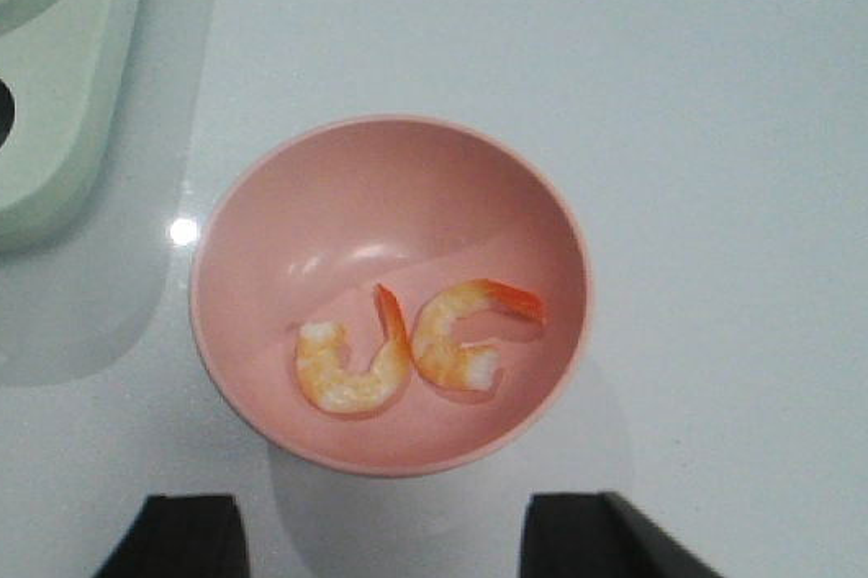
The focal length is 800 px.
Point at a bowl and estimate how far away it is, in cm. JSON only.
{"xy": [415, 205], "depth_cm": 32.5}
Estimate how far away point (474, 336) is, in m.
0.31
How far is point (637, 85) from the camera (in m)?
0.38
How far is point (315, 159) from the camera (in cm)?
30.3
